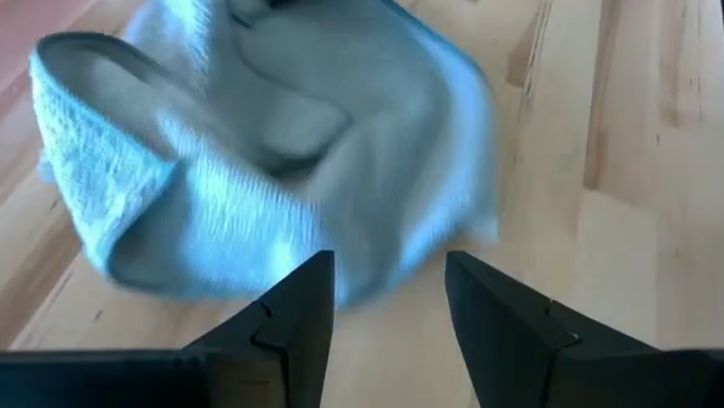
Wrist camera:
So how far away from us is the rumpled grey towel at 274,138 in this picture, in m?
Roughly 0.200 meters.
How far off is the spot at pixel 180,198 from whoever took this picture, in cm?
Roughly 16.1 centimeters.
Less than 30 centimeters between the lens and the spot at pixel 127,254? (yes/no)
Yes.
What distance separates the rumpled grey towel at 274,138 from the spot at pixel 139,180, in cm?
Roughly 6.7 centimeters.
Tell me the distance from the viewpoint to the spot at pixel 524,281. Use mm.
Roughly 193 millimeters.
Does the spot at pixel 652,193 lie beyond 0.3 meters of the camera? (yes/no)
No.
